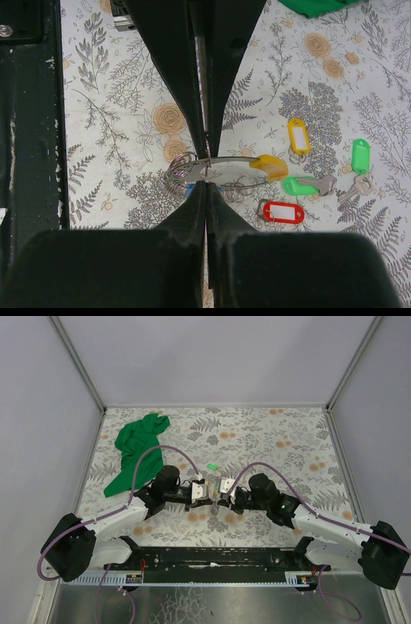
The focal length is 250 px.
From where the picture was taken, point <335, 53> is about 35.3 cm away.
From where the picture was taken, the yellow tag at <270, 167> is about 18.1 cm away.
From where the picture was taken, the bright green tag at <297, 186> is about 28.2 cm away.
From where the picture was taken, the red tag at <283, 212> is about 27.8 cm away.
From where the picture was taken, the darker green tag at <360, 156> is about 31.0 cm away.
